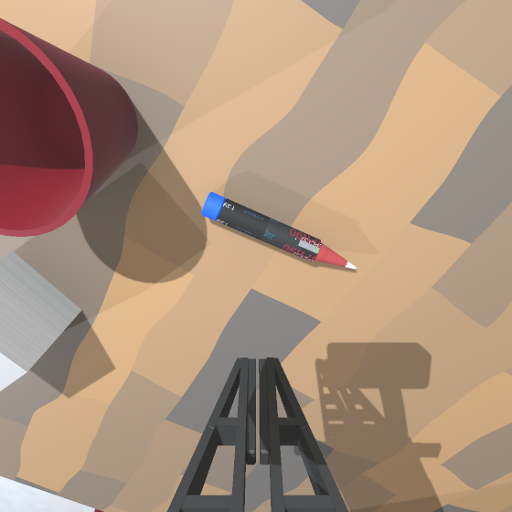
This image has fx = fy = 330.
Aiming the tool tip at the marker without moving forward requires 8 mm to the right and 1 mm up.
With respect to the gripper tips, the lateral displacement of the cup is 118 mm to the left.
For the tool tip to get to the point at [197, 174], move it 36 mm to the left, 32 mm up and 127 mm forward.
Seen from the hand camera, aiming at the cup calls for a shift up.
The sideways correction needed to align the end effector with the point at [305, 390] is 42 mm to the right.
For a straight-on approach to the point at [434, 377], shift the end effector 144 mm to the right and 130 mm down.
